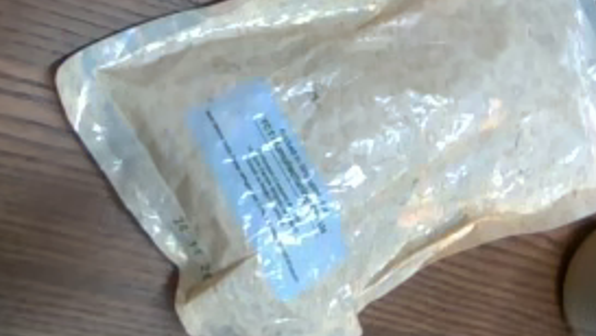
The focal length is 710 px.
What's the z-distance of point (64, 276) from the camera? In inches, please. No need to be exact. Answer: 10 inches
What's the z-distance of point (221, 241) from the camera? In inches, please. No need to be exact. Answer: 10 inches
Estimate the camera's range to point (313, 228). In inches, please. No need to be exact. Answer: 10 inches
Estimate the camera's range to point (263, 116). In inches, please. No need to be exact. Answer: 10 inches
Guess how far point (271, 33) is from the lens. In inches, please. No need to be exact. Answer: 11 inches
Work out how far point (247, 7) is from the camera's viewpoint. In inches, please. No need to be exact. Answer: 11 inches
